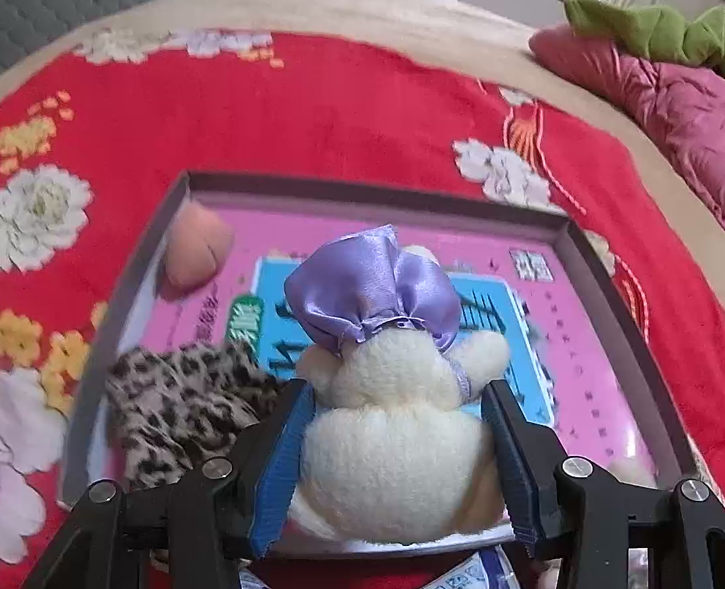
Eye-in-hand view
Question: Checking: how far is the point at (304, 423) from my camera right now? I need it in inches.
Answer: Somewhere near 4.3 in.

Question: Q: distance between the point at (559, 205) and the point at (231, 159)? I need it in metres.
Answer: 0.303 m or so.

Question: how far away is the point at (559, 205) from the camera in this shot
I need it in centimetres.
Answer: 35.8 cm from the camera.

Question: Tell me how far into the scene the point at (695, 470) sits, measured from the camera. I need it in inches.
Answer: Close to 5.9 in.

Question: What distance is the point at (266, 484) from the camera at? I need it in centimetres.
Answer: Somewhere near 7.9 cm.

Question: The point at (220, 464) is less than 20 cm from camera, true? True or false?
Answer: true

